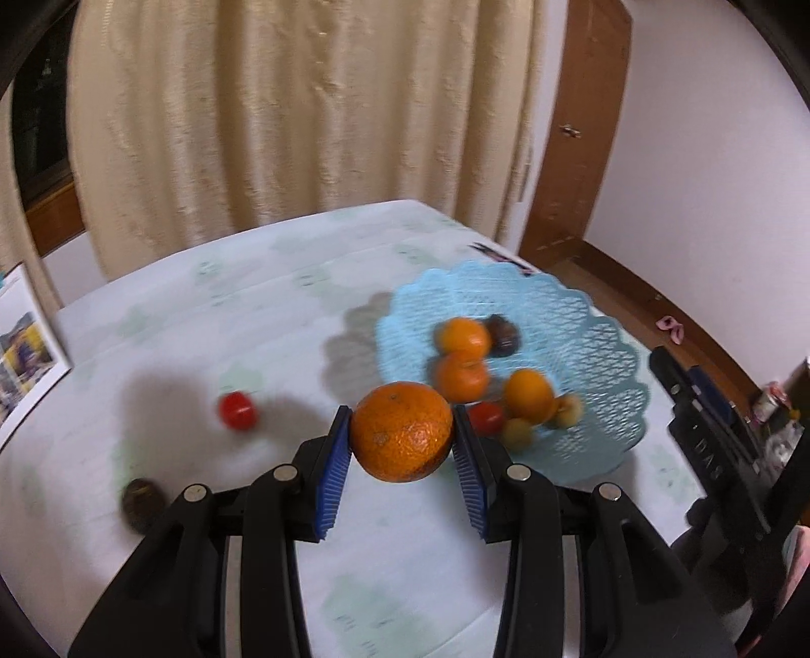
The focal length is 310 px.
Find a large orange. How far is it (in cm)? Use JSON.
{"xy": [403, 432], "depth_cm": 10.0}
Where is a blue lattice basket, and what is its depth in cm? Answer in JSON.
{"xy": [598, 364], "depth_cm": 23.6}
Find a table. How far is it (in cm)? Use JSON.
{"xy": [395, 582], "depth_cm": 13.5}
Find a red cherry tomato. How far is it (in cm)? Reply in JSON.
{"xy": [236, 410], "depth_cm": 18.6}
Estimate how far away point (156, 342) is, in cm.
24.4
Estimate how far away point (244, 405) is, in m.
0.191
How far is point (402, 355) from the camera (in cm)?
22.6
